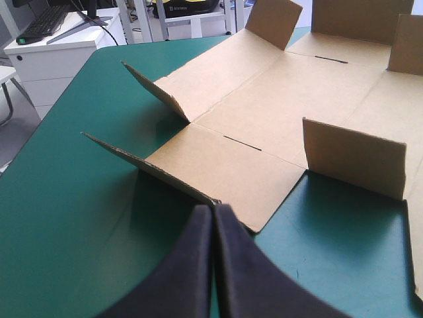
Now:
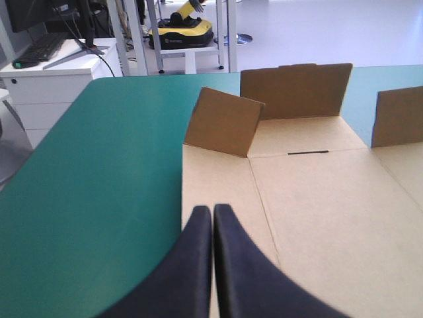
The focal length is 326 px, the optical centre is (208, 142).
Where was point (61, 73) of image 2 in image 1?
[65, 47]
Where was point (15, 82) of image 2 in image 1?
[21, 59]
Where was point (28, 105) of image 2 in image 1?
[36, 81]
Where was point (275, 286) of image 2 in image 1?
on the gripper
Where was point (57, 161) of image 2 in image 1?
[64, 131]
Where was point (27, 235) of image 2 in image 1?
[38, 204]
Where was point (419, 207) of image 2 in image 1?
out of view
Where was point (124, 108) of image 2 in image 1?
[129, 76]
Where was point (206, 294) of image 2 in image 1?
on the gripper
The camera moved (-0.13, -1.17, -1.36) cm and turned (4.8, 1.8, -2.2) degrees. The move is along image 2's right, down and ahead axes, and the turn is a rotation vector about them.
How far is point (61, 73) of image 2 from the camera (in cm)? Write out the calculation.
Same point in image 1: (65, 47)
Lens distortion: small
With the camera's turn undone = (65, 47) rotated by (-4.8, -1.8, 2.2) degrees = (59, 69)
Disparity in y = 69 - 73 = -4 px, too small to triangulate
Depth: about 159.6 cm
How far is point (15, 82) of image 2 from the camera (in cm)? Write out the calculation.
Same point in image 1: (21, 59)
Lens distortion: small
With the camera's turn undone = (21, 59) rotated by (-4.8, -1.8, 2.2) degrees = (14, 79)
Disparity in y = 79 - 82 = -3 px, too small to triangulate
Depth: about 161.7 cm
